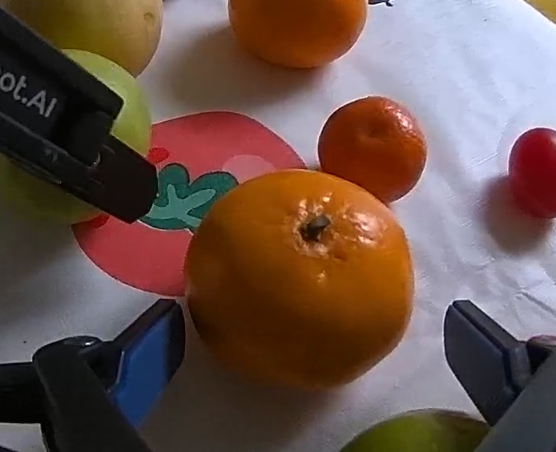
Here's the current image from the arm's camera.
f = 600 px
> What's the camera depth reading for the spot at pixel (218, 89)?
23.6 centimetres.
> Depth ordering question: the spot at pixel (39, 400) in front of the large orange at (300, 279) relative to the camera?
Yep.
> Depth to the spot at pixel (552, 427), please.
6.9 centimetres.
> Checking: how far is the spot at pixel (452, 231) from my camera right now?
20.8 centimetres.
